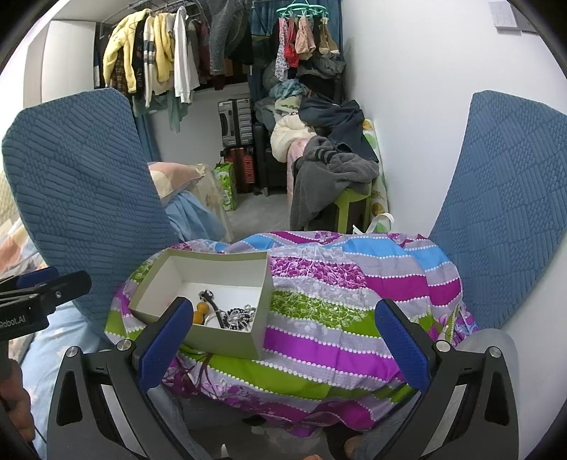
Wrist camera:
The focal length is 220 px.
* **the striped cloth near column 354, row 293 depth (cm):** 45.7
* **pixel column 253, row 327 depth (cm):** 29.3
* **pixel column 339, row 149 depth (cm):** 93.7
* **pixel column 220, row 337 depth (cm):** 29.9
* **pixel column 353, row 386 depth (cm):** 28.9
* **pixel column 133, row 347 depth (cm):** 6.2
